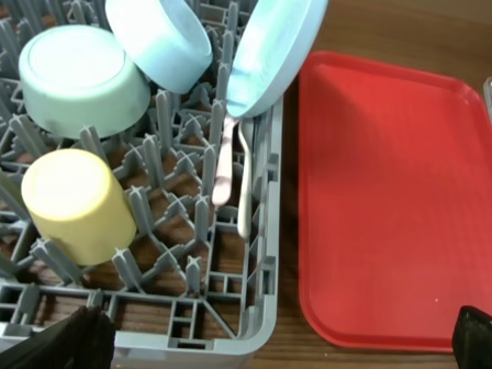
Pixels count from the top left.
Cropping away the half of the image with the yellow cup, which half would be kept, right or left?
right
Would recording the width of the red tray located at 416,248 in place of the width of the yellow cup underestimate or overestimate the true width of the yellow cup?
overestimate
Which side edge, left or right, would the yellow cup leave the frame through if it took the longest horizontal path out?
right
